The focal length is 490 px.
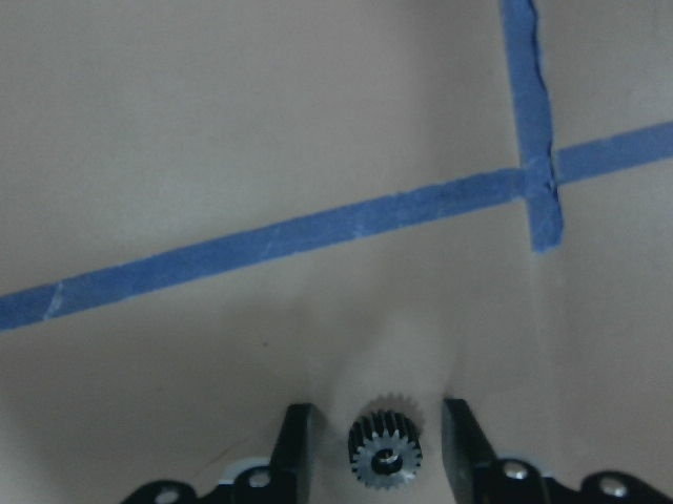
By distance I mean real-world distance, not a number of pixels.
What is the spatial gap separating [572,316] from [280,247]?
3.55 inches

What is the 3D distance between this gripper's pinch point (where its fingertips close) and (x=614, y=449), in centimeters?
8.0

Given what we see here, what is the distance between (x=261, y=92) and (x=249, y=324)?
0.065 metres

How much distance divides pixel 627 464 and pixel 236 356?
136 millimetres

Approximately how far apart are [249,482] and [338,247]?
0.063 metres

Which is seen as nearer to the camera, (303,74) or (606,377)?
(303,74)

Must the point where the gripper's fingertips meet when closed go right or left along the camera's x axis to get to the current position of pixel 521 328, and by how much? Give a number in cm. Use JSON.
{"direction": "right", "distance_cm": 4.3}

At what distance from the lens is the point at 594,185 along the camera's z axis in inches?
5.38

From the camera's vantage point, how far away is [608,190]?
13.7 centimetres

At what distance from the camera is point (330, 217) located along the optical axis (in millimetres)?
134

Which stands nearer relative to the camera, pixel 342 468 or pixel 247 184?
pixel 247 184

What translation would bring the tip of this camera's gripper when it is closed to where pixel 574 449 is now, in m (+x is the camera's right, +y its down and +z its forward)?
(0.065, 0.008, 0.001)

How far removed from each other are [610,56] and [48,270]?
161mm

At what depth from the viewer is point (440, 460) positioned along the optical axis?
6.22 inches

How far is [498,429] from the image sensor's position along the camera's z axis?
6.18 inches

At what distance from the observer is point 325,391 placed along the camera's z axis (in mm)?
149

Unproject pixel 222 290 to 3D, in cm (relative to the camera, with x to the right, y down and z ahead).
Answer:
(-3.3, 1.0, 13.8)

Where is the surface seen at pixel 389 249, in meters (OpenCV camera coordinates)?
(0.014, -0.001, 0.138)

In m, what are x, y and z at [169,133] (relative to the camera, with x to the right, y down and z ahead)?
(-0.044, -0.031, 0.126)

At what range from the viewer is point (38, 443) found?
149mm

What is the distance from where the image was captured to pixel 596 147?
0.438 feet

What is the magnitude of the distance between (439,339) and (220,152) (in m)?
0.083

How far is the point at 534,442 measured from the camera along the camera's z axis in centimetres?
15.9

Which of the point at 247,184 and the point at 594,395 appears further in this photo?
the point at 594,395
